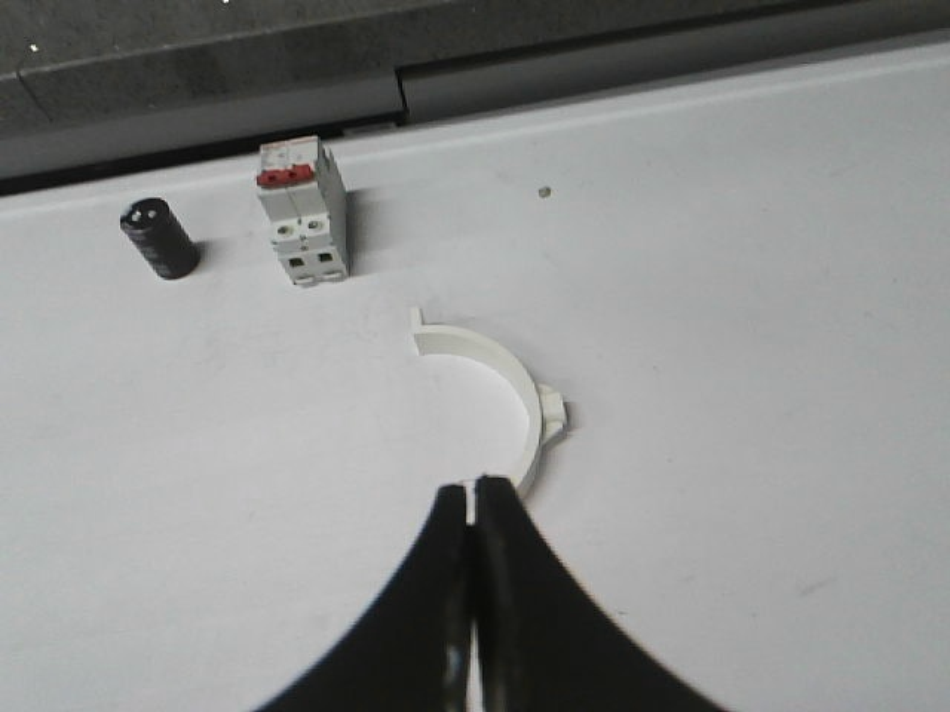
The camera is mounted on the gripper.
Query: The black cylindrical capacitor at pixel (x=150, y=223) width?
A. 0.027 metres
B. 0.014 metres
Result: A
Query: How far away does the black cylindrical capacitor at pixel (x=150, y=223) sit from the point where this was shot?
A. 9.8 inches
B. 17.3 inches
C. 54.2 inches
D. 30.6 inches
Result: B
